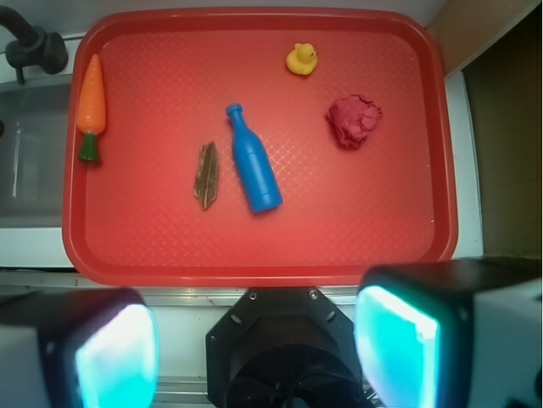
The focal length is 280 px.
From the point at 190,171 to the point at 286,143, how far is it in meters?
0.109

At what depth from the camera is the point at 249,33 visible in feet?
1.050

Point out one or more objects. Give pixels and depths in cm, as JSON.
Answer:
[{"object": "yellow duck", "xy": [300, 59], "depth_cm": 30.5}, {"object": "red paper", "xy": [354, 121], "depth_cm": 29.4}, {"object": "blue bottle", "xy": [252, 160], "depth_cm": 28.5}, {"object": "red tray", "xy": [254, 255], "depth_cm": 29.5}, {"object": "toy carrot", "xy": [92, 106], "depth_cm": 29.2}]

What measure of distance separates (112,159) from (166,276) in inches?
5.62

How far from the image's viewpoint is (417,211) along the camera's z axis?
0.302 metres

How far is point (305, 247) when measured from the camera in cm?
29.6

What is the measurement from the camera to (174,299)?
30.0cm

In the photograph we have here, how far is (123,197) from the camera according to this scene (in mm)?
300

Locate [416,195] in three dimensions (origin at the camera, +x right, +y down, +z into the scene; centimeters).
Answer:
(17.5, -1.3, 30.3)

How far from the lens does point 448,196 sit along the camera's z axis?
0.289m

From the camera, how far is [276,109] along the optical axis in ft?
1.019

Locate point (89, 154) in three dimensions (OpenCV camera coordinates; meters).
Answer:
(-0.179, -0.057, 0.290)

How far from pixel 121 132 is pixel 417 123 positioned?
0.334 meters

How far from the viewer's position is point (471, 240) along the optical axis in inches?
11.95

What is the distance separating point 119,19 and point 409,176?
37.6 centimetres
